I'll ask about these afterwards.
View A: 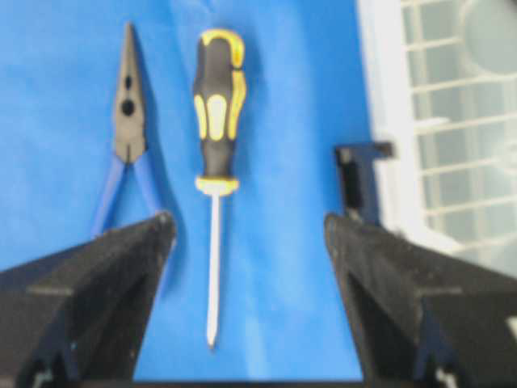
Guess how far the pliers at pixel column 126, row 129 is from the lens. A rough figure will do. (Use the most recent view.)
about 12 inches

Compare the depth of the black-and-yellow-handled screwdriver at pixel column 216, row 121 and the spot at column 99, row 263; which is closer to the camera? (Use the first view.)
the spot at column 99, row 263

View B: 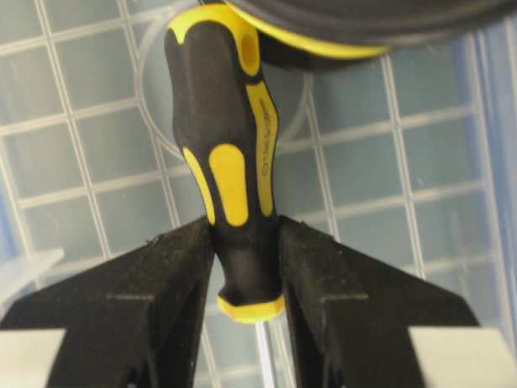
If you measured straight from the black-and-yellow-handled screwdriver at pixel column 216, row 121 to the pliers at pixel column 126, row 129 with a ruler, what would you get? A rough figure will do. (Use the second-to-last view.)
about 2 inches

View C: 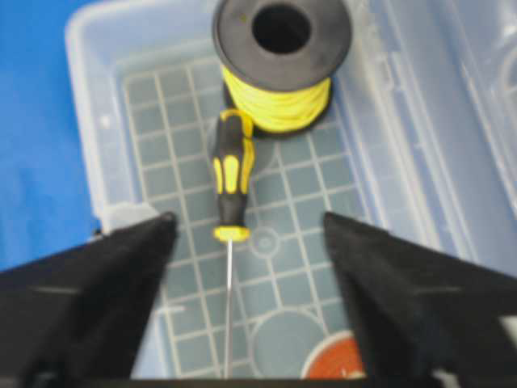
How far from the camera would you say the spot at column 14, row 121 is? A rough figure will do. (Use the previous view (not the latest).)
about 7 inches

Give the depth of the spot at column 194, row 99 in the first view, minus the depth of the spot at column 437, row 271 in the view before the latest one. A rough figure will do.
4 inches

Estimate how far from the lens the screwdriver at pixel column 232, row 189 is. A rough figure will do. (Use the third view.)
about 13 inches

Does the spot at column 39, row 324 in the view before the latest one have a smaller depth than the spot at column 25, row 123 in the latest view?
yes

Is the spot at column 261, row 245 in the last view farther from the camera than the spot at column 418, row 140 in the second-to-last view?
yes

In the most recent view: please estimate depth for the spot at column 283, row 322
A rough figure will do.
about 14 inches

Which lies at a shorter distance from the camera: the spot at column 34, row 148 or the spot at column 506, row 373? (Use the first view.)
the spot at column 506, row 373

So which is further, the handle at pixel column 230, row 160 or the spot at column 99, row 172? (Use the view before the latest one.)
the spot at column 99, row 172

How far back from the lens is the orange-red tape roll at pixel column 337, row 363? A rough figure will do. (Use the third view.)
about 13 inches

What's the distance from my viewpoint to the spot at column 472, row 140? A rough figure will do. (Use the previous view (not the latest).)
about 7 inches

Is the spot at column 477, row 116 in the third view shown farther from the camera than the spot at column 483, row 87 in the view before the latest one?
yes

